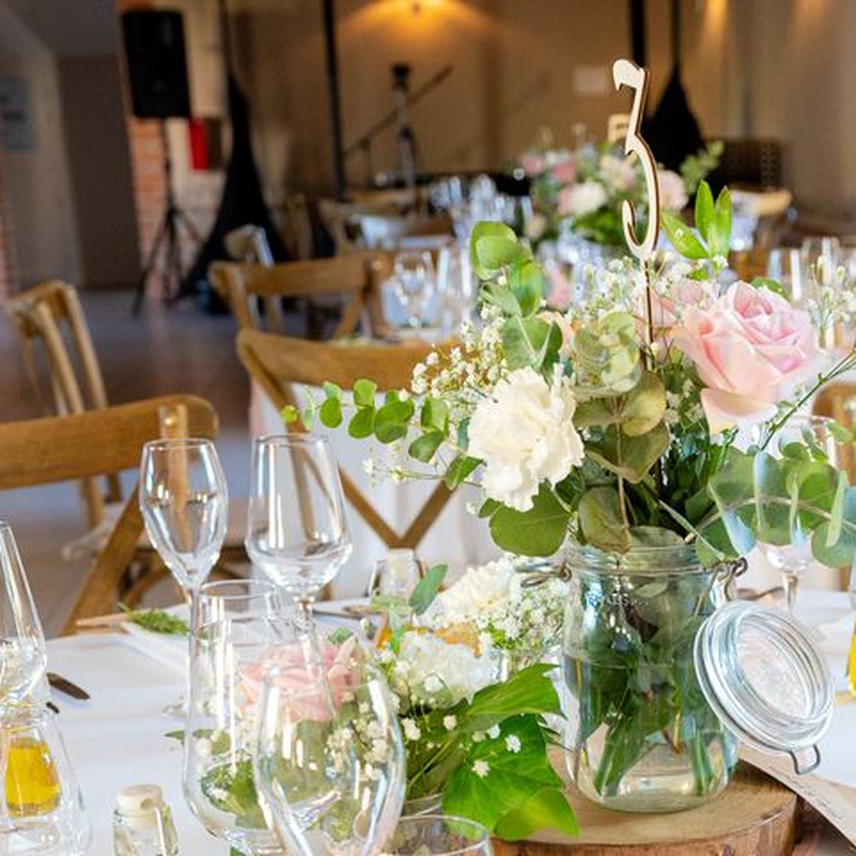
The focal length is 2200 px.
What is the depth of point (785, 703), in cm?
152.4
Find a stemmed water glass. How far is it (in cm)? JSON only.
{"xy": [182, 514], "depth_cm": 194.5}
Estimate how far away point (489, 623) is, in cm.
161.0
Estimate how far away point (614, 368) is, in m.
1.45
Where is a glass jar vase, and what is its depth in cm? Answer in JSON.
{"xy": [641, 680], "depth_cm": 152.5}
